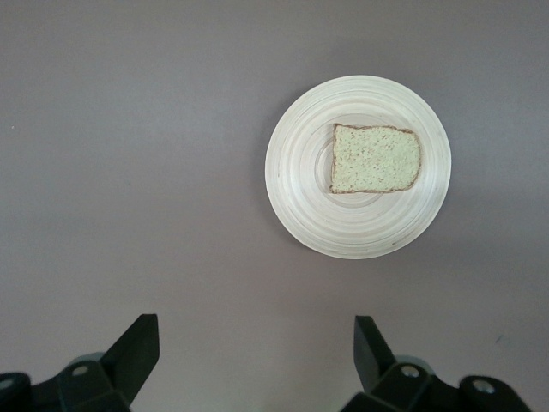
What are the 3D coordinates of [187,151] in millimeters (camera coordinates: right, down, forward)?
(-161, -104, 596)

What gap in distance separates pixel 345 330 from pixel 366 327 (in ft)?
1.78

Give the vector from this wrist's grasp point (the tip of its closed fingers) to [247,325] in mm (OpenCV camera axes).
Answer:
(-48, 164, 482)

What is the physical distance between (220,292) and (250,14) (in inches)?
19.54

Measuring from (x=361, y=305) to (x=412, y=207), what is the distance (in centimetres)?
20.8

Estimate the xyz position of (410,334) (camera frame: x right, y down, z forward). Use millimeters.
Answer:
(254, 237, 630)

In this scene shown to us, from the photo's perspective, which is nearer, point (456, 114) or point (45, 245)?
point (456, 114)

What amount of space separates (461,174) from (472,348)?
1.088ft

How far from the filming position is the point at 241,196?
60.6 centimetres

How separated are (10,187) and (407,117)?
0.73 metres

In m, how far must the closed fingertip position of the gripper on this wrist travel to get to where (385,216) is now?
0.46

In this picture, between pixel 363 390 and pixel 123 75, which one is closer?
pixel 123 75

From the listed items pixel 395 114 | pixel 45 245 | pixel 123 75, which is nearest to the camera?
pixel 395 114

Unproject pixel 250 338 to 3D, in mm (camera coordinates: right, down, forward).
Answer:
(-52, 253, 651)

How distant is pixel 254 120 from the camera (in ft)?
1.91

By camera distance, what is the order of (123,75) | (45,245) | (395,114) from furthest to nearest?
(45,245)
(123,75)
(395,114)

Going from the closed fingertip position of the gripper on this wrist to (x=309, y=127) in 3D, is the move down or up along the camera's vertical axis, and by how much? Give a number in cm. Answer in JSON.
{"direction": "up", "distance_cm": 20.0}

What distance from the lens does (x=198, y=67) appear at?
56.9 cm

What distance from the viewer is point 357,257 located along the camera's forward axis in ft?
1.90

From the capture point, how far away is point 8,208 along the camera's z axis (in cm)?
63.4

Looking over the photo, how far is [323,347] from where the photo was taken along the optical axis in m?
0.65

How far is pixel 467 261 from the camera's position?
1.971 ft

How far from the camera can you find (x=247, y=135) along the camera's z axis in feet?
1.93

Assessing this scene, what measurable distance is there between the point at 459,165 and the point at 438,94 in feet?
0.41

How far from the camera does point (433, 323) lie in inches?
24.54

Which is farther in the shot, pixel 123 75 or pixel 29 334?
pixel 29 334

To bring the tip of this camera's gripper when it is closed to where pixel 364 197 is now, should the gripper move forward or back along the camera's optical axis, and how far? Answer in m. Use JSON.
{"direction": "forward", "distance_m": 0.416}
